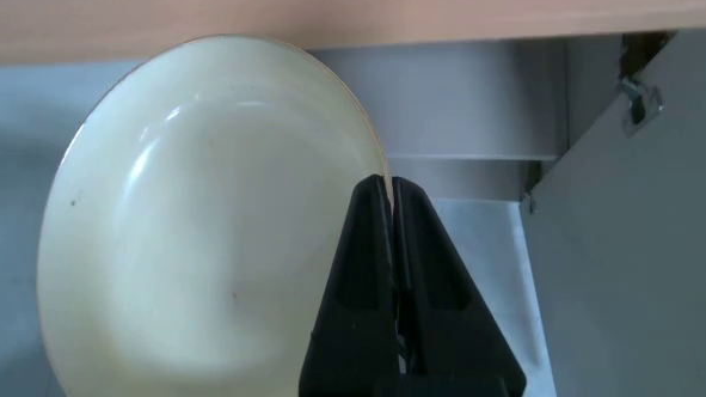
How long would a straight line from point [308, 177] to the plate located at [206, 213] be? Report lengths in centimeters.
4.8 cm
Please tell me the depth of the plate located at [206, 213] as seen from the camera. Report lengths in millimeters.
168 mm
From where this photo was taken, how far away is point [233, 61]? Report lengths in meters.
0.157 m
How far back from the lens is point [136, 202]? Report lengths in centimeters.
17.0 cm
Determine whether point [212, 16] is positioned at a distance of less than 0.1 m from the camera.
no
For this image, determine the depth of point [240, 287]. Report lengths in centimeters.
16.1 cm
